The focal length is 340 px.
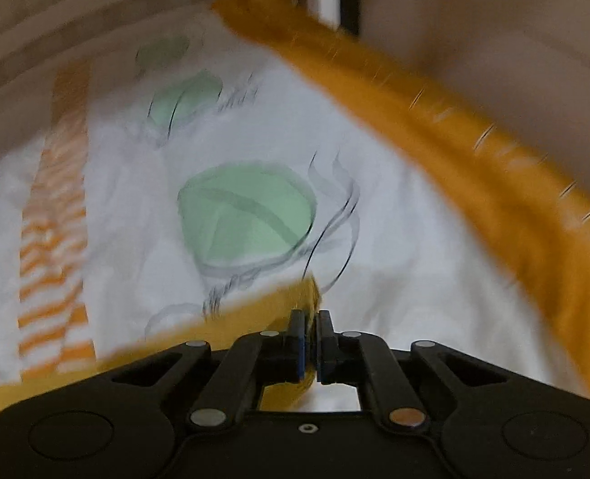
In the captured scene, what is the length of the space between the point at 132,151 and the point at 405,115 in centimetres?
30.8

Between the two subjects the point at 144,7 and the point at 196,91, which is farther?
the point at 144,7

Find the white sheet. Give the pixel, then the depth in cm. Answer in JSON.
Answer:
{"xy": [396, 282], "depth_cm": 22.1}

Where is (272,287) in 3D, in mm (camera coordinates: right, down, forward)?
(-15, 32, 225)

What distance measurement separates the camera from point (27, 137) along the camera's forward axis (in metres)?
0.459

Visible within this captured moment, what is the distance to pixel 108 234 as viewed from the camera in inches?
11.13

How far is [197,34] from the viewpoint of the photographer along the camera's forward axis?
556mm

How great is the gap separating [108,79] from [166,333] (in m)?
0.535

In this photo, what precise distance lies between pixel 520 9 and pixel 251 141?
33.3 centimetres

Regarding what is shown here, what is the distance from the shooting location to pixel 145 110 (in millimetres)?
413

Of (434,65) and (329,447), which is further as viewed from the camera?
(434,65)

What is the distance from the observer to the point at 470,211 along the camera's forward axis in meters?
0.239

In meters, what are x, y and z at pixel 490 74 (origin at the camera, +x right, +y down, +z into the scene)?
(0.234, -0.200, 0.323)

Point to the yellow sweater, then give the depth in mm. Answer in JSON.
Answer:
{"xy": [261, 310], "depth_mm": 217}

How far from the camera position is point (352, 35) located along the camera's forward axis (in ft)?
1.768

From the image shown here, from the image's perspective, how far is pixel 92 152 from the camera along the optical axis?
37.4 cm

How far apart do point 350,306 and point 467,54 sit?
35.6 cm

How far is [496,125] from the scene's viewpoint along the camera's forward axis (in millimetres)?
296
